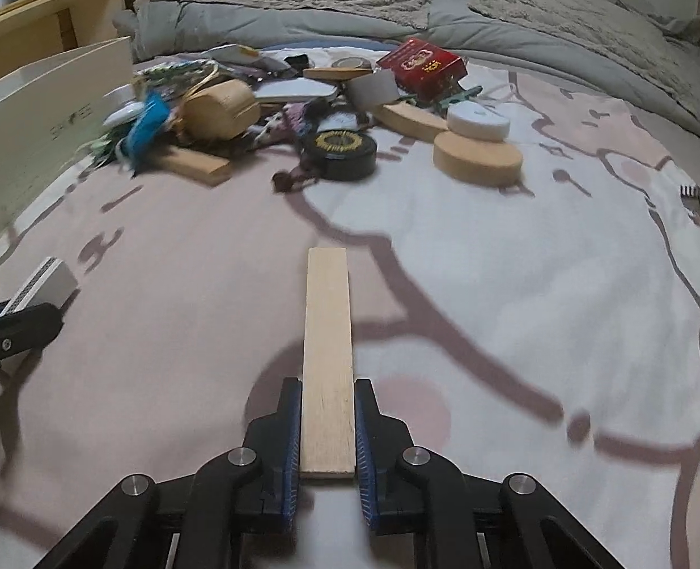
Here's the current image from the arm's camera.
sensor-to-spot at pixel (68,141) distance - 10.0 inches
the spot at pixel (385,106) depth value - 10.4 inches
depth at the spot at pixel (149,170) - 9.2 inches
distance from camera to the spot at pixel (185,84) - 9.2 inches
measured depth of the spot at pixel (317,493) - 3.7 inches
the spot at pixel (185,84) to the spot at pixel (149,170) dist - 3.2 inches
front-most of the spot at pixel (200,209), the spot at pixel (591,84) - the spot at pixel (200,209)
